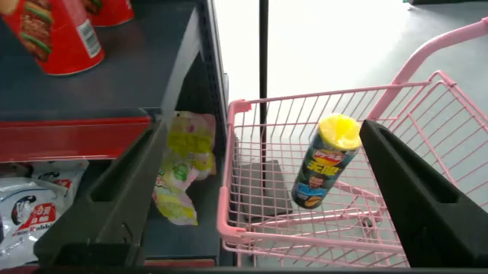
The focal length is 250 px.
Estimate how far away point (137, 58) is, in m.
0.289
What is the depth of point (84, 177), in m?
0.659
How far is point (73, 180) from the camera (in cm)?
63.5
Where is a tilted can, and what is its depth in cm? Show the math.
Pixel: (324, 164)
Opposite edges: (306, 153), (344, 170)
Span in pixels = sqrt((344 - 306)^2 + (170 - 153)^2) = 42 px
True span: about 6.7 cm
Distance = focal length * true span / span in pixels = 250 * 6.7 / 42 = 39.9 cm
